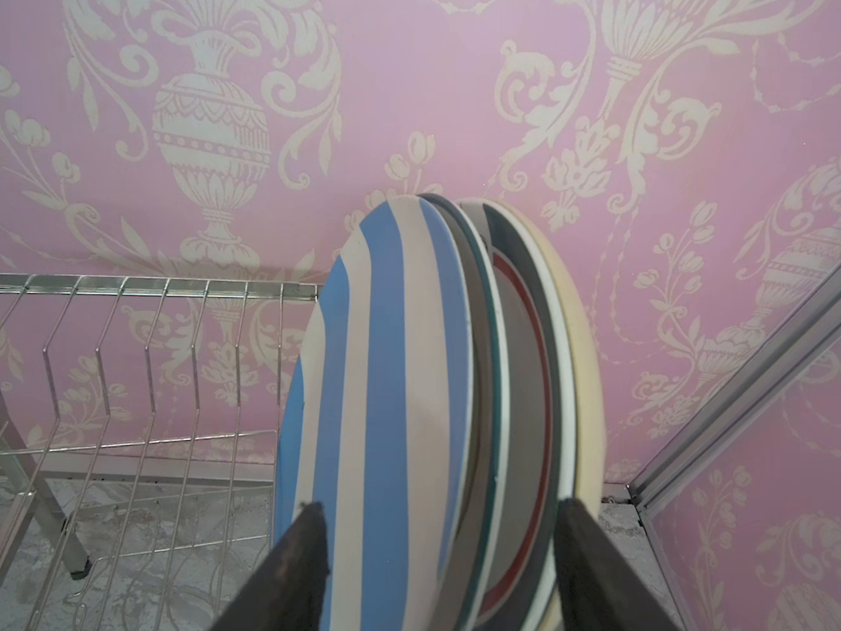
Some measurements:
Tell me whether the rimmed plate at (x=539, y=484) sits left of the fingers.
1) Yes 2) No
2
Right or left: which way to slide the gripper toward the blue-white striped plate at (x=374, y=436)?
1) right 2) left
2
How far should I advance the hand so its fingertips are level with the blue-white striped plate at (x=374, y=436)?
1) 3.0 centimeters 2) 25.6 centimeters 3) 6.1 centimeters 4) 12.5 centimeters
3
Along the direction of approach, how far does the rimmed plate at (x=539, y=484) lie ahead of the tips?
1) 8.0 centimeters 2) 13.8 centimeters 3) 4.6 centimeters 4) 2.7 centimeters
4
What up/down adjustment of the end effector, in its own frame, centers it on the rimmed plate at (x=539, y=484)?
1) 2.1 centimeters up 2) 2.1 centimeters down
2
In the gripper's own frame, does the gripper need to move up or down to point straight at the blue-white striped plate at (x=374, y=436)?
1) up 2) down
2
